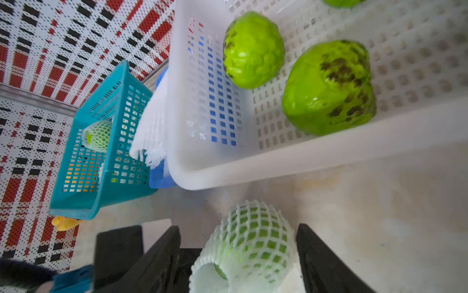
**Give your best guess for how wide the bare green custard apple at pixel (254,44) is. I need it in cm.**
6.9 cm.

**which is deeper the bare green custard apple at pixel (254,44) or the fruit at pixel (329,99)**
The bare green custard apple.

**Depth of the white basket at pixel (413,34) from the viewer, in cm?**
14.5 cm.

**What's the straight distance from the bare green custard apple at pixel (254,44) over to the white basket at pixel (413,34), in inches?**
5.6 in.

